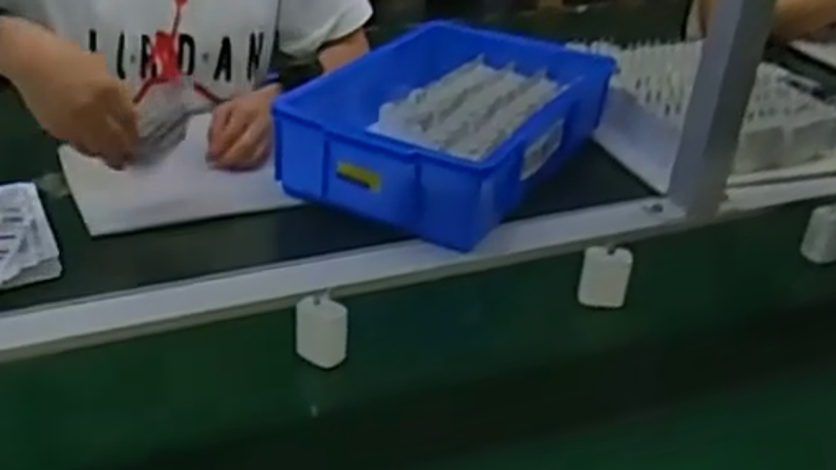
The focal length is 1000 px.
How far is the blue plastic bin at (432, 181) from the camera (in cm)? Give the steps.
Endpoints: (273, 119), (600, 119)
Physical size ~ 36.3 cm
Size in the image = 600 - 273 = 327 px
Distance from the camera = focal length * physical size / size in the image = 1000 * 36.3 / 327 = 111.0 cm
